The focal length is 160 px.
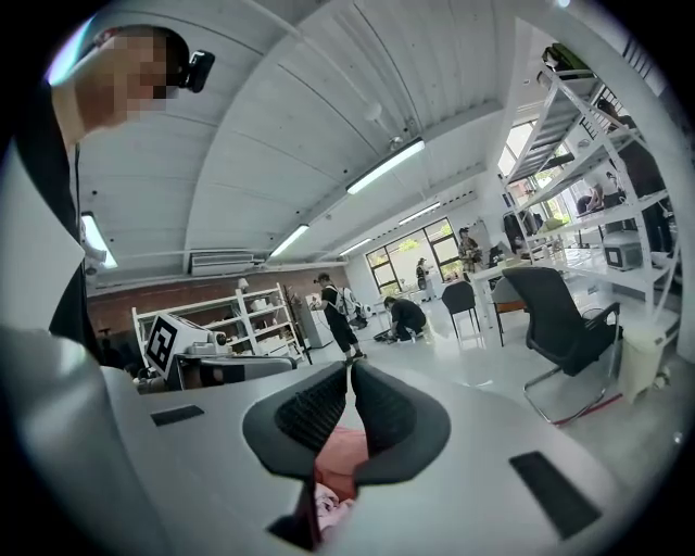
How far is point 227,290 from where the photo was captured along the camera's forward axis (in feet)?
11.875

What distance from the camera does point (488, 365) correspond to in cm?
142.4

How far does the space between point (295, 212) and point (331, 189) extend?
860 mm

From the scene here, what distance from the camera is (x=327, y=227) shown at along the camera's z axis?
4209 mm

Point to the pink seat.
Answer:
(338, 454)

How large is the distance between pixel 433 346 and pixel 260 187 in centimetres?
370.1

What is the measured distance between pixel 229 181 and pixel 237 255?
81.19 inches

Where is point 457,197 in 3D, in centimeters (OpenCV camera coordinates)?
(356.1, -279.3, 457.3)

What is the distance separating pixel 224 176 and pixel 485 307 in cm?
440.9

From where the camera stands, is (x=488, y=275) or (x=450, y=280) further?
(x=450, y=280)

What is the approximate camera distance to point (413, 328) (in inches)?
117.69

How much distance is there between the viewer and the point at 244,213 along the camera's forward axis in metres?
2.430

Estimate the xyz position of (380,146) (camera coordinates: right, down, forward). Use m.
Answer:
(0.447, -2.040, 2.058)

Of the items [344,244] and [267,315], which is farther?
[344,244]

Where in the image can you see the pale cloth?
(325, 504)

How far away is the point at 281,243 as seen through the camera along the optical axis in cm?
334.0

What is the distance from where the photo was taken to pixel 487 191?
12.405ft

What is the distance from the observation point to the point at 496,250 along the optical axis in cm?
358.9

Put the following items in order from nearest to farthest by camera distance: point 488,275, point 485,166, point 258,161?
point 258,161 < point 488,275 < point 485,166
